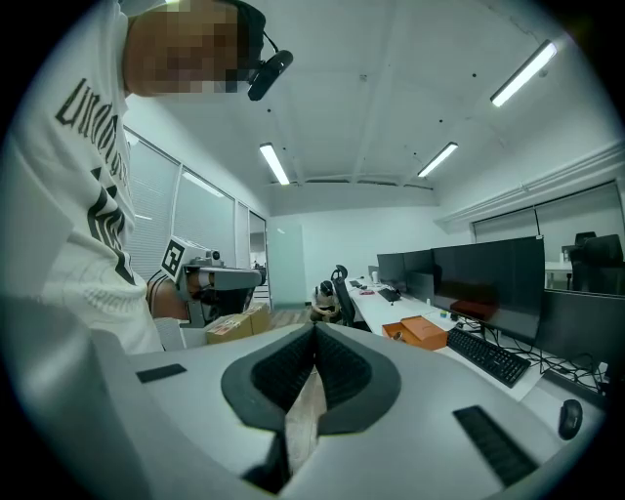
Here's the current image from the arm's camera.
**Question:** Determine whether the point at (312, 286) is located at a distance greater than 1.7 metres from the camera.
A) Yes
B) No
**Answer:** A

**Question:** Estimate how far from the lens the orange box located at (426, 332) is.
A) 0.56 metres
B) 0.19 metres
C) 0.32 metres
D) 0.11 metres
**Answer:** A

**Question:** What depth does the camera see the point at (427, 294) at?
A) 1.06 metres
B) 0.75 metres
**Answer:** A

